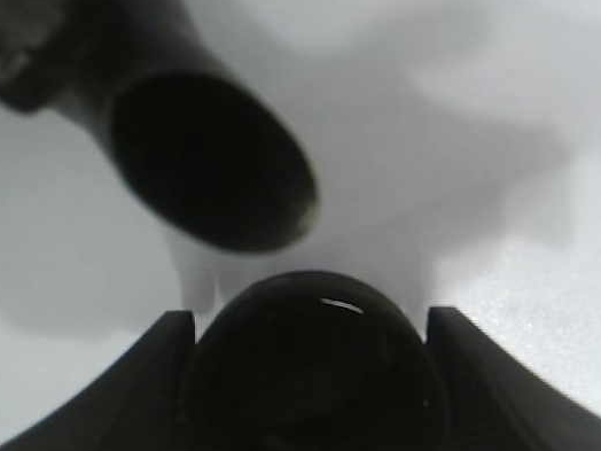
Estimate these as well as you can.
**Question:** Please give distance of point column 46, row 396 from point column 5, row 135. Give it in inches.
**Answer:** 2.6

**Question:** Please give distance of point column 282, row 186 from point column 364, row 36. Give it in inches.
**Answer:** 1.6

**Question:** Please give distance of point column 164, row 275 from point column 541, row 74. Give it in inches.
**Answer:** 4.2

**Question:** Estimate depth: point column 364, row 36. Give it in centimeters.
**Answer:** 13.8

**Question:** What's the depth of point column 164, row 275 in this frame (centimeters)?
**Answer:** 14.6

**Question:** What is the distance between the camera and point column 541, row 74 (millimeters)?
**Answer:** 141

